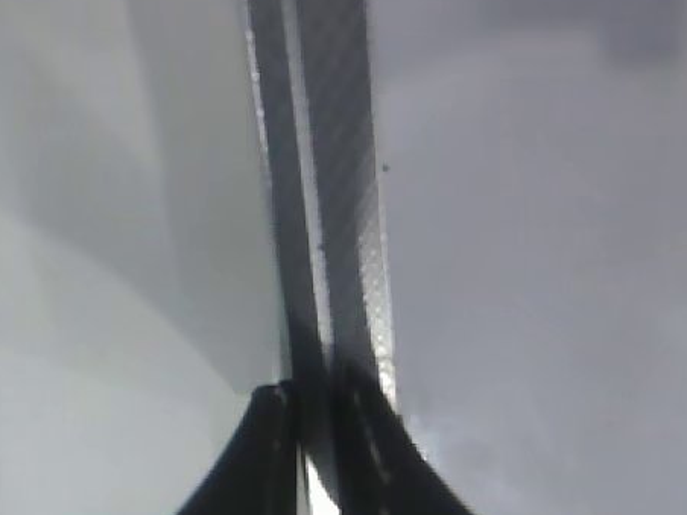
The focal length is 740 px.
How far away does point x=123, y=75 sit from the point where this was shot (centimeters)? A rough figure will do.
Answer: 11 centimeters
What depth would a depth sensor at the camera report for the frame rail at x=321, y=132 (centimeters)? A rough figure will do.
Answer: 10 centimeters
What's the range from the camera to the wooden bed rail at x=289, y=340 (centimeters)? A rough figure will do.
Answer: The camera can't see the wooden bed rail from here.
Guess how far point x=64, y=34 is from the lens. I need it in centimeters. A rough figure will do.
Answer: 11 centimeters
